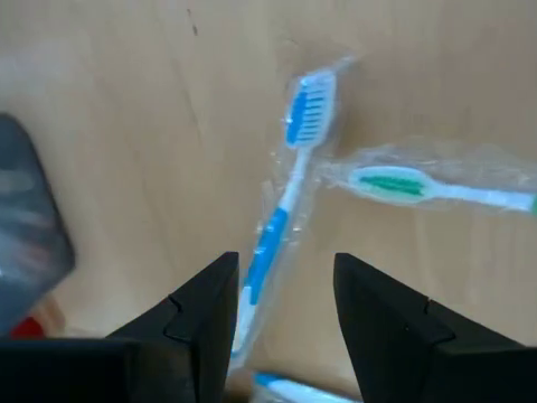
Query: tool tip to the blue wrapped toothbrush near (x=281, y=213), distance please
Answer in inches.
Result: About 2.7in.
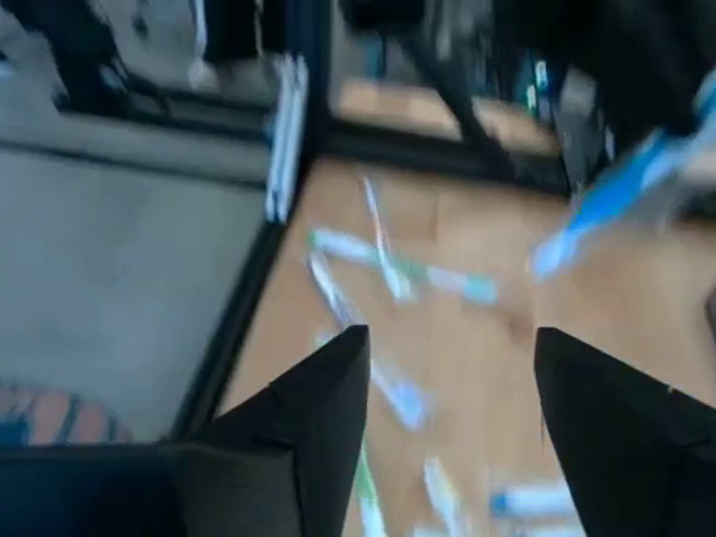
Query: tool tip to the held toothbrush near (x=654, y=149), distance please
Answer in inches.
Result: About 4.0in.
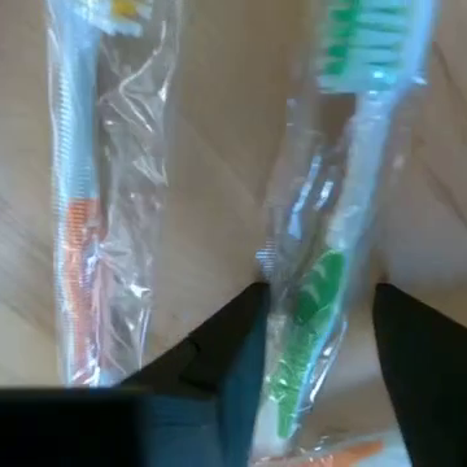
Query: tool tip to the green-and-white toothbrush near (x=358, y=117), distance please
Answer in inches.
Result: About 2.0in.
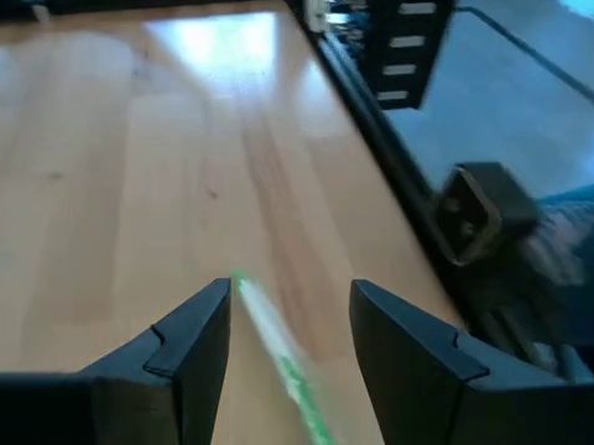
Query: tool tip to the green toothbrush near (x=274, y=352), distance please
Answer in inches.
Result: About 3.9in.
